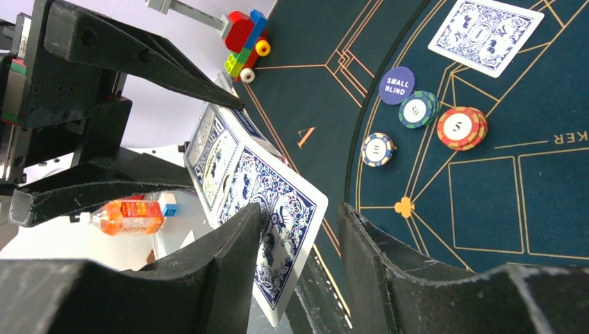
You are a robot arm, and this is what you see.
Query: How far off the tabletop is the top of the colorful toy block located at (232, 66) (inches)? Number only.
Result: 2.0
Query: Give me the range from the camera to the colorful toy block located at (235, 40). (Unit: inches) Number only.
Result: 21.8
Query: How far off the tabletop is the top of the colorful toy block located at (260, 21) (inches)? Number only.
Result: 1.9
